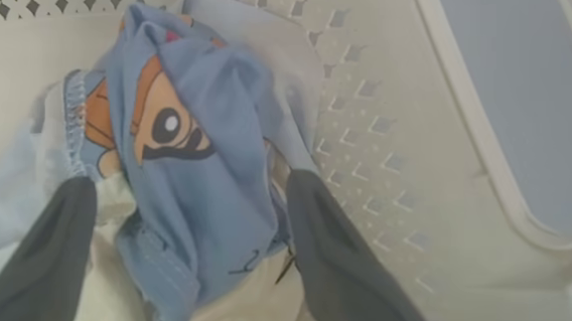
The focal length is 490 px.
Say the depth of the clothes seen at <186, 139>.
approximately 14.0 cm

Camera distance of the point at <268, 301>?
approximately 20.2 cm

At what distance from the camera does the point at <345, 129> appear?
approximately 18.8 cm

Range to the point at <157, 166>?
approximately 14.1 cm

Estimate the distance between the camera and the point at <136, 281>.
approximately 15.0 cm

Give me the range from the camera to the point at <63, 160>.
approximately 15.4 cm

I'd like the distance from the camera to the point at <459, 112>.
approximately 14.6 cm

